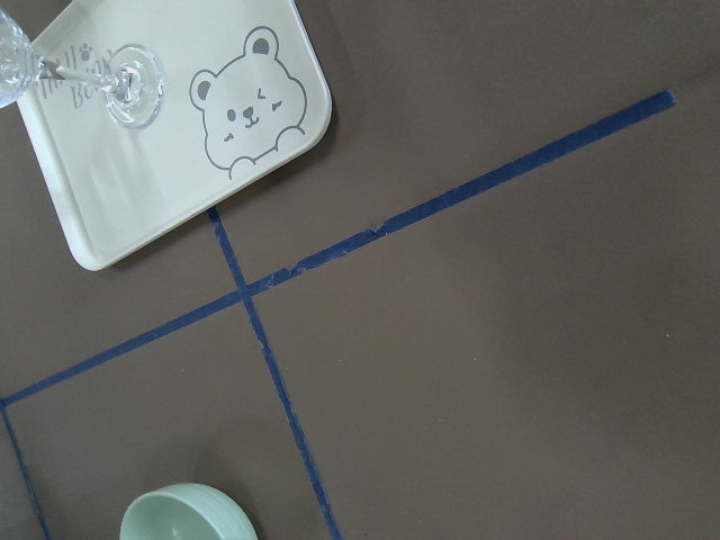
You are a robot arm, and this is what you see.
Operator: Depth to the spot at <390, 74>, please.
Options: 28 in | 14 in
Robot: 14 in
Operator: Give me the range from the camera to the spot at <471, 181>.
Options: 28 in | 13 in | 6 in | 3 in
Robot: 13 in
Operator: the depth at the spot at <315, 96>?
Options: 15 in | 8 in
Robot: 15 in
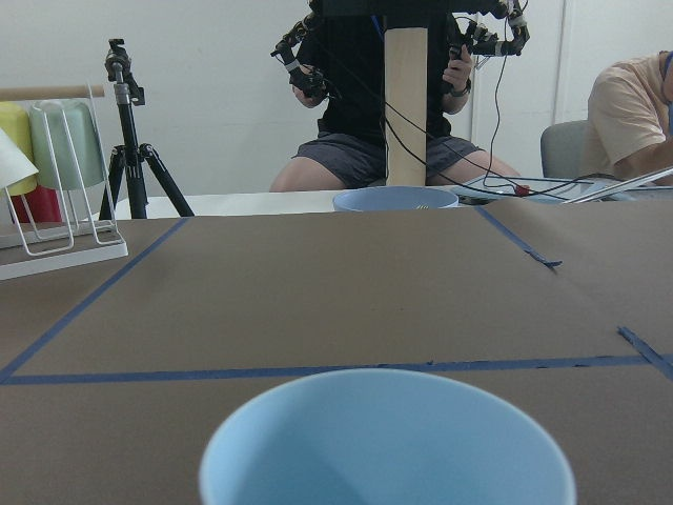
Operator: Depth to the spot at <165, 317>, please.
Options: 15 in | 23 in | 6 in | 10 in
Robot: 15 in
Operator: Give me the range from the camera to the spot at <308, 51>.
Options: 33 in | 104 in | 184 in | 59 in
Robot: 59 in
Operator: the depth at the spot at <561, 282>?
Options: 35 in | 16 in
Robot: 16 in
